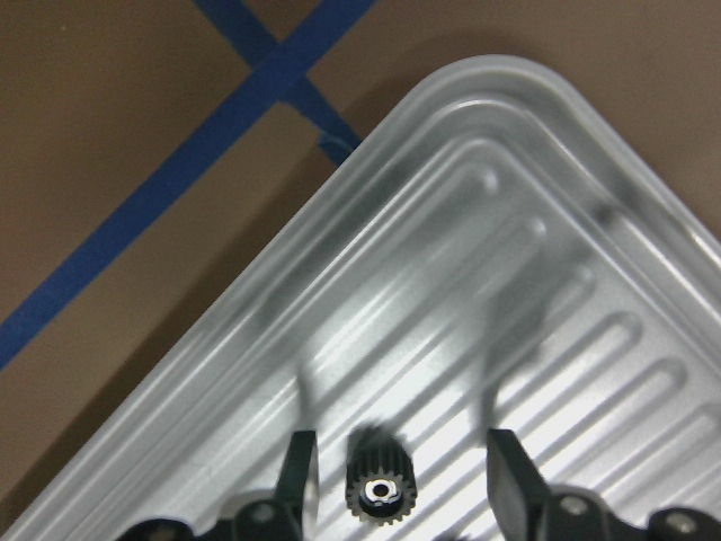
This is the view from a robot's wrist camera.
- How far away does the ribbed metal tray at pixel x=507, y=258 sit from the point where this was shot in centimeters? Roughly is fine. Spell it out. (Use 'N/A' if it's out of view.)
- fifteen centimetres
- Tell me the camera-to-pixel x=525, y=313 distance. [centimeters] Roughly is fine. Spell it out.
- fifteen centimetres
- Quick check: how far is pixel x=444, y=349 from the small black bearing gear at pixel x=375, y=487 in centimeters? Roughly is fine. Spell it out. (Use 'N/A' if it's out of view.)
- five centimetres
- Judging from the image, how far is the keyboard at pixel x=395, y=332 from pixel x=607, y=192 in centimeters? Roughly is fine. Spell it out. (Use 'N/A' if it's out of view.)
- N/A
